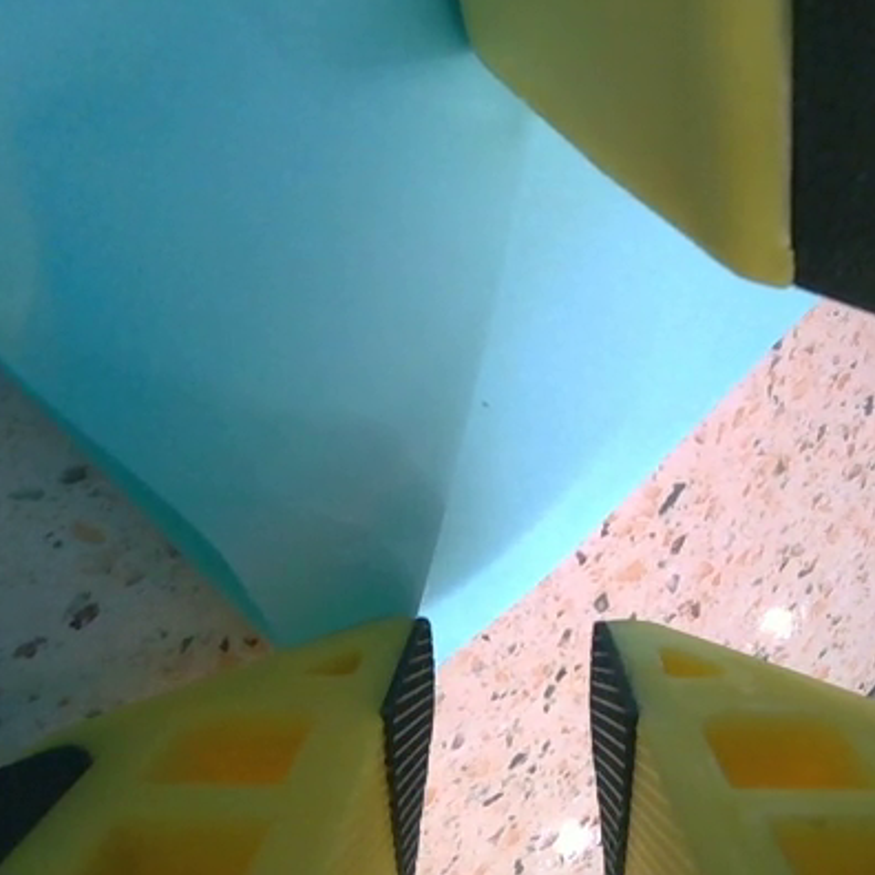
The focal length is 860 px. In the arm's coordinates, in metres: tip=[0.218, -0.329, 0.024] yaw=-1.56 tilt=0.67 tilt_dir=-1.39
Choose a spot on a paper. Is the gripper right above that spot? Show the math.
Paper: at (237, 217)
Where the gripper would land: (443, 600)
Error right in the image ≈ -0.019 m
Error up in the image ≈ 0.049 m
Image right, in the arm's axes = (cos(yaw), sin(yaw)) = (cos(-1.56), sin(-1.56)) = (0.011, -1.000)
Image up, in the arm's axes = (-sin(yaw), cos(yaw)) = (1.000, 0.011)
Move = error right × image right + error up × image up = -0.019 × (0.011, -1.000) + 0.049 × (1.000, 0.011) = (0.049, 0.020) m
Target = tip + move = (0.218, -0.329) + (0.049, 0.020) = (0.267, -0.309) m
Length of the move = √(0.049² + 0.020²) = 0.053 m
Lined up (within 0.02 m)? 0.053 ≥ 0.02, so no
